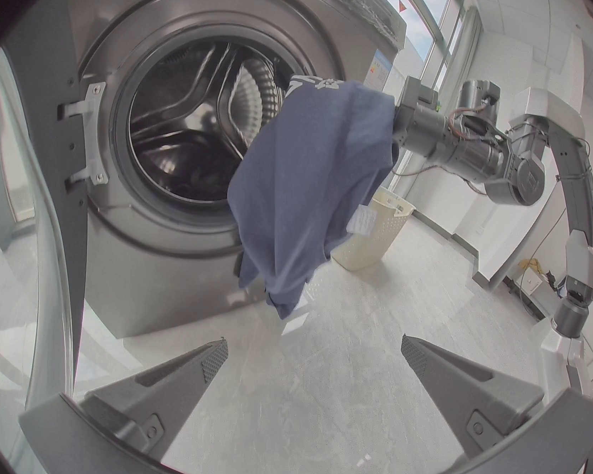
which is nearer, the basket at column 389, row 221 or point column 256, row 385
point column 256, row 385
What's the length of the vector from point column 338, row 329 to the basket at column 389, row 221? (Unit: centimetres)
46.8 centimetres
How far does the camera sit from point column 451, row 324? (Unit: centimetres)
66.8 centimetres
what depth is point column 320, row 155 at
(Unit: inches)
6.2 inches
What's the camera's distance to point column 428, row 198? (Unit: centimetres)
195.2 centimetres
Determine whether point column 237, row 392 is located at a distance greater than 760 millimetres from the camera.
no
